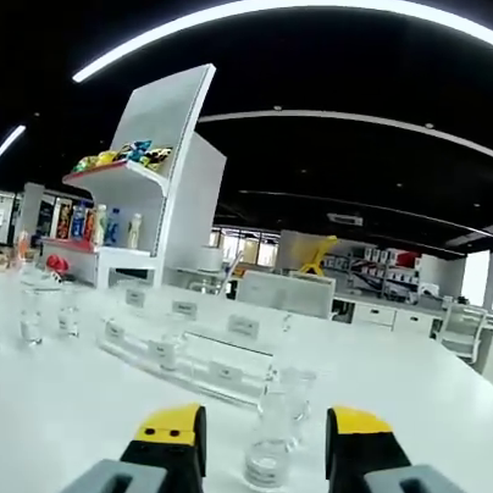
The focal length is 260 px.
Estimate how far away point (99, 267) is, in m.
0.850
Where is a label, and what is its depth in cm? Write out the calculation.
Pixel: (241, 326)
Endpoints: (229, 322), (258, 330)
Size in pixels = sqrt((258 - 229)^2 + (330 - 322)^2) = 30 px
Physical size ≈ 4.7 cm
Depth = focal length * physical size / size in pixels = 260 * 4.7 / 30 = 40.7 cm
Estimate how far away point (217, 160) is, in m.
3.597
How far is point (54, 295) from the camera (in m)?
0.608
